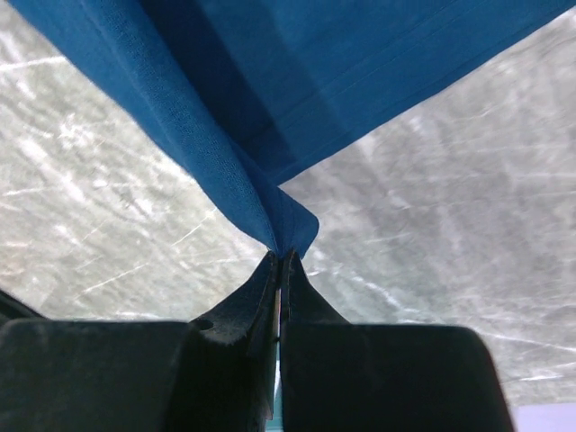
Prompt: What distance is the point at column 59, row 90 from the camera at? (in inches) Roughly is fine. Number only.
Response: 7

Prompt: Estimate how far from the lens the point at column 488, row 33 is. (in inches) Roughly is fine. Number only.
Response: 5

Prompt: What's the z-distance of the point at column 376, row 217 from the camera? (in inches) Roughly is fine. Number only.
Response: 8

